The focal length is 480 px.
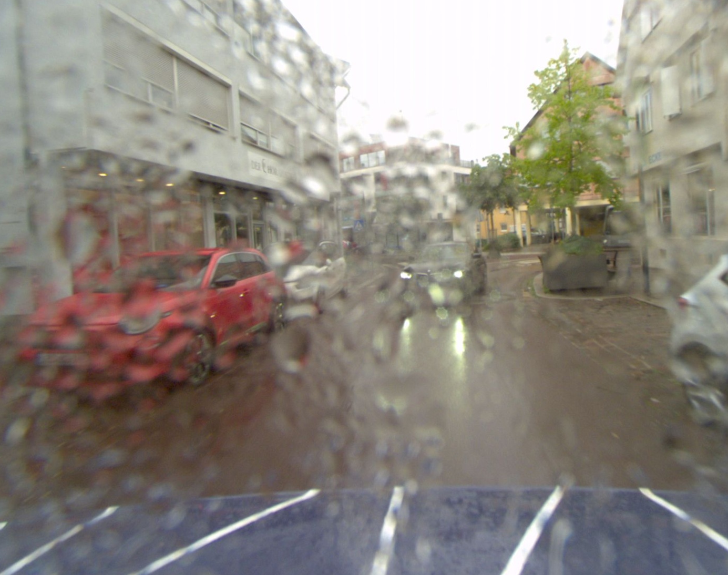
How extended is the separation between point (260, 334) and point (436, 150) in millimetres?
53654

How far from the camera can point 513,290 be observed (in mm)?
14140

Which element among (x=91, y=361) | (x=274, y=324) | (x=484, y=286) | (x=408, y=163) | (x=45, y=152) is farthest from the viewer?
(x=408, y=163)

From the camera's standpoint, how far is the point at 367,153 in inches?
2344

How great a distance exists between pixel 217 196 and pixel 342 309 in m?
6.19

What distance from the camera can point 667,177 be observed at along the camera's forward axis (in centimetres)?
1430

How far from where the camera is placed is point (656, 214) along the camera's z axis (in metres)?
15.7

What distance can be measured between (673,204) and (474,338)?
10297 mm

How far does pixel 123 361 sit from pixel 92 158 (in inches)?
202

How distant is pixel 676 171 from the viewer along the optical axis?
13.5 m

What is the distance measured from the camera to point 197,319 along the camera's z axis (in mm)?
5530

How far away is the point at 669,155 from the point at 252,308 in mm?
13275

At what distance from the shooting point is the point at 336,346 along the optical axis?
26.2 ft

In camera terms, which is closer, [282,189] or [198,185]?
[198,185]

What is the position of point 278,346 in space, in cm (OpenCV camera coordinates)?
(-132, 90, 781)

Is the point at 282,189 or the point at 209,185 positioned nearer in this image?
the point at 209,185

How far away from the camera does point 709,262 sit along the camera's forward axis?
1196 cm

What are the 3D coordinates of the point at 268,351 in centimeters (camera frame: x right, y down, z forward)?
(-146, 97, 771)

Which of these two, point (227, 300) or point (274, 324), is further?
point (274, 324)

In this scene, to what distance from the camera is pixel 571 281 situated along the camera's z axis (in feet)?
39.0

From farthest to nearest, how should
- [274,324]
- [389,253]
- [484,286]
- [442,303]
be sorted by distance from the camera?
[389,253] > [484,286] > [442,303] > [274,324]

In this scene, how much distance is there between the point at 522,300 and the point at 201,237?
8839 mm

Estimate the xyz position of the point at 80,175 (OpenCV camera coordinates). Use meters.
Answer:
(-5.62, -2.27, 9.87)
